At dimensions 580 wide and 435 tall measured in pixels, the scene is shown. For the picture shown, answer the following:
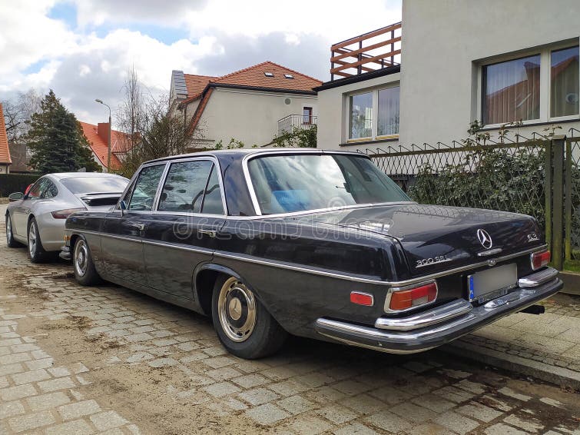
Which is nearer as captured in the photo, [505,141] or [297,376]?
[297,376]

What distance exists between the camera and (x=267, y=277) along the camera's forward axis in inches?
134

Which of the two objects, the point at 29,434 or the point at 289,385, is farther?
the point at 289,385

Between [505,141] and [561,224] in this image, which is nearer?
[561,224]

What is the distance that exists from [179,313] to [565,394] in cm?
353

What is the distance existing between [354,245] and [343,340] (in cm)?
54

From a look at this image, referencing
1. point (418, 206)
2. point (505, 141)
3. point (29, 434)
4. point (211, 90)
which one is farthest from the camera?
point (211, 90)

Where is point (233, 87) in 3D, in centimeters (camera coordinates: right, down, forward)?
(-349, -793, 3096)

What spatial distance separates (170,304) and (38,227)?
11.9ft

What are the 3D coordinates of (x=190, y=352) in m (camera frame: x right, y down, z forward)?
(-0.80, 1.08, 4.04)

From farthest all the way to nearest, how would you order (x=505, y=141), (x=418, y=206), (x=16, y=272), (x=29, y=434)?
1. (x=505, y=141)
2. (x=16, y=272)
3. (x=418, y=206)
4. (x=29, y=434)

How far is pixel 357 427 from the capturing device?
2.84 m

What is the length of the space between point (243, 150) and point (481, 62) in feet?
26.3

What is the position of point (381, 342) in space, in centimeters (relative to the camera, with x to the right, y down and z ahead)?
(49, 67, 272)

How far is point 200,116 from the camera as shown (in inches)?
1051

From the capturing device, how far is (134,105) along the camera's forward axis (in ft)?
79.3

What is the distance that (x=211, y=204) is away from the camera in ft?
13.6

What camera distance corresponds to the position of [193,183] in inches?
178

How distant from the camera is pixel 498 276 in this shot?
337 centimetres

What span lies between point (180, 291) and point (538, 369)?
286 centimetres

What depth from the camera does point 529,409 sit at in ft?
10.3

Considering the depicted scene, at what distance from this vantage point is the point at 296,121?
91.6 feet

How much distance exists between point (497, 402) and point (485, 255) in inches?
37.3
